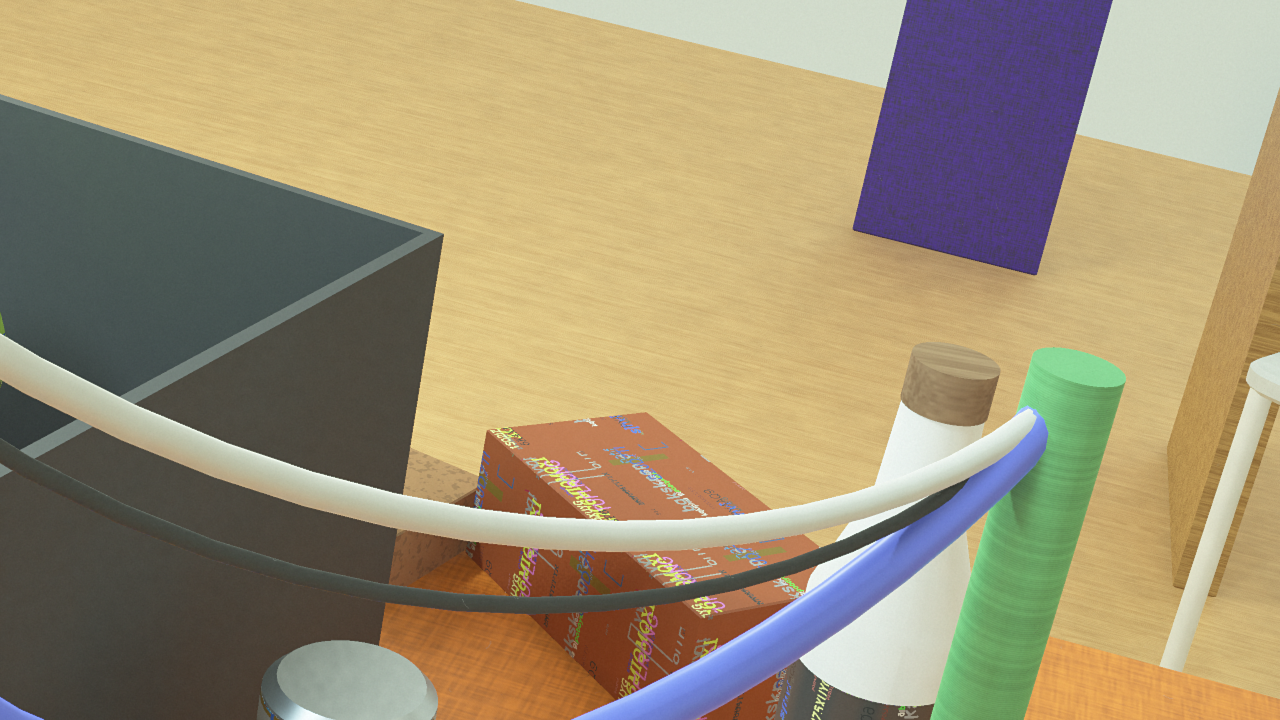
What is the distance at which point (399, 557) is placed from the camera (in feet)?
3.043

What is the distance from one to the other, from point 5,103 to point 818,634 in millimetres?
470

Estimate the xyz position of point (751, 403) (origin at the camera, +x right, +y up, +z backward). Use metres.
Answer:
(0.174, -0.068, -3.225)

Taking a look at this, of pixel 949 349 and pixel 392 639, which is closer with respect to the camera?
pixel 949 349

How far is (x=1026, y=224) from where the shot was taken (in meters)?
4.051

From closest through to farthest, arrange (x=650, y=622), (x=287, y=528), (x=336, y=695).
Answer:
(x=336, y=695) → (x=287, y=528) → (x=650, y=622)

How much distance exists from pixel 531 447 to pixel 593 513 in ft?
0.209

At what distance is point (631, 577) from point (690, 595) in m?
0.454

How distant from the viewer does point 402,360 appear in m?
0.738

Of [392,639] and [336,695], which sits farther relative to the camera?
[392,639]

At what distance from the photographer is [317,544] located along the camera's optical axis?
716 millimetres

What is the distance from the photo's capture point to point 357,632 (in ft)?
2.551

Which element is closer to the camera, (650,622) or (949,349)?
(949,349)

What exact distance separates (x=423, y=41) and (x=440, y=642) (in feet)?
13.373

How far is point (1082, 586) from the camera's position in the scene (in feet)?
9.343

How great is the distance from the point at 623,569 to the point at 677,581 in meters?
0.030

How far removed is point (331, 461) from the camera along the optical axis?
70.6 cm

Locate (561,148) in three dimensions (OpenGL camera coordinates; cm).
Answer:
(-16.3, 43.9, -428.2)

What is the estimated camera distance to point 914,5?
3.955 metres

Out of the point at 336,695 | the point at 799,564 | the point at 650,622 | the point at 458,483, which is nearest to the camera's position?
the point at 799,564

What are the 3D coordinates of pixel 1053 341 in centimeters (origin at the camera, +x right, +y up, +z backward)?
(75.1, 3.4, -375.0)

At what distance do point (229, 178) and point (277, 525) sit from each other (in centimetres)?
14.7

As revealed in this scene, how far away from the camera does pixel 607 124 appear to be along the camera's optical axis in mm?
4509
